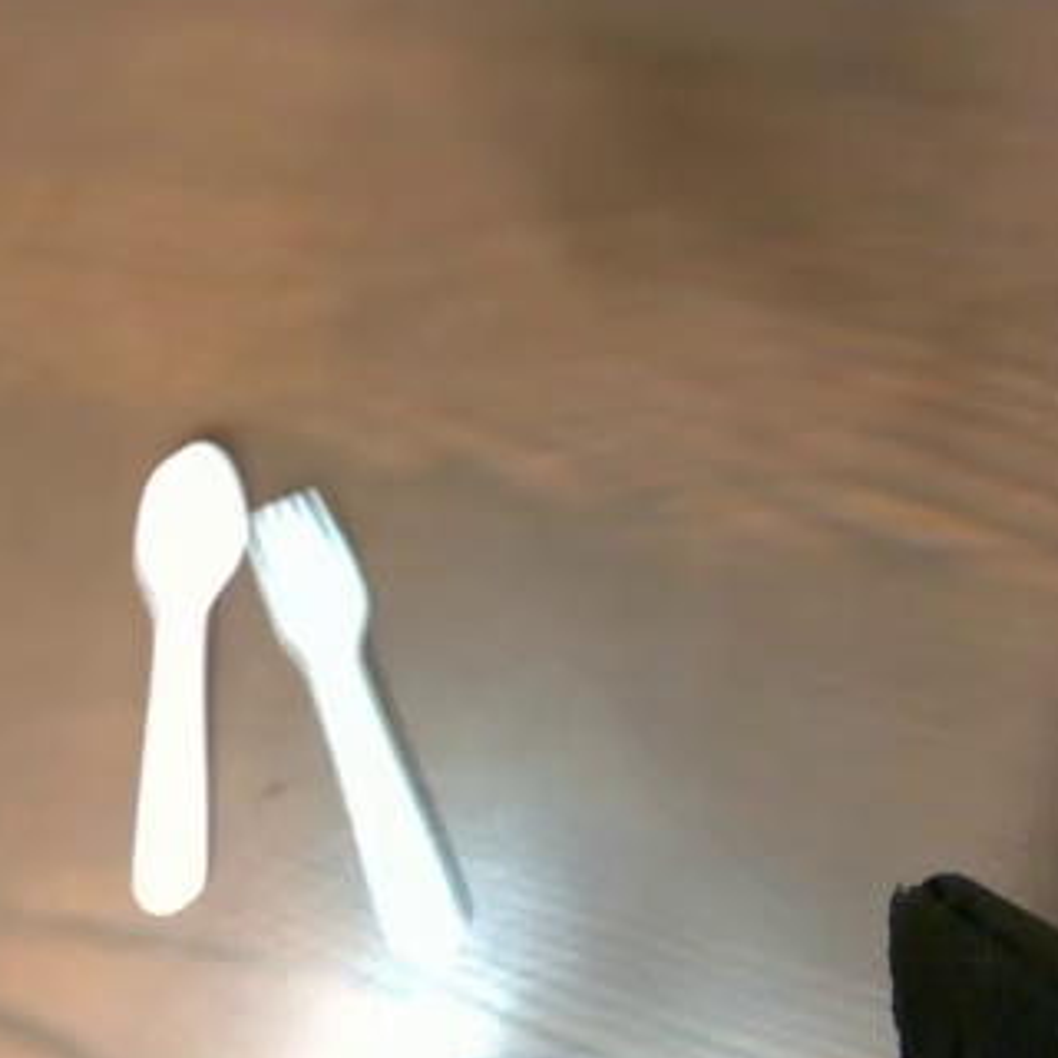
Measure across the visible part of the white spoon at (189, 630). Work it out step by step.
Physical size ≈ 16.4 cm
Opposite edges: (187, 904), (192, 445)
Apparent size = √((192 − 187)² + (904 − 445)²) = 459 px
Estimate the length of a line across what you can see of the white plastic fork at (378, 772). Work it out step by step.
Physical size ≈ 16.6 cm
Opposite edges: (283, 502), (445, 960)
Apparent size = √((445 − 283)² + (960 − 502)²) = 486 px
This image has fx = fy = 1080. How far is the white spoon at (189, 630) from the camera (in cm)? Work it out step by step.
Depth = focal length × physical size / apparent size = 1080 × 16.4 / 459 = 38.6 cm
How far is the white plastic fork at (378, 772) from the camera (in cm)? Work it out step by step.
Depth = focal length × physical size / apparent size = 1080 × 16.6 / 486 = 36.9 cm
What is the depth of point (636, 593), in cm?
35.1
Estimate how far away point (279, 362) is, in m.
0.38
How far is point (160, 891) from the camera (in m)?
0.39
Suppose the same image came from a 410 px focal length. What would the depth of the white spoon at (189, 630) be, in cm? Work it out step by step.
Depth = focal length × physical size / apparent size = 410 × 16.4 / 459 = 14.6 cm
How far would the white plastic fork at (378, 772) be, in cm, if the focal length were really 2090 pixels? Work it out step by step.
Depth = focal length × physical size / apparent size = 2090 × 16.6 / 486 = 71.4 cm
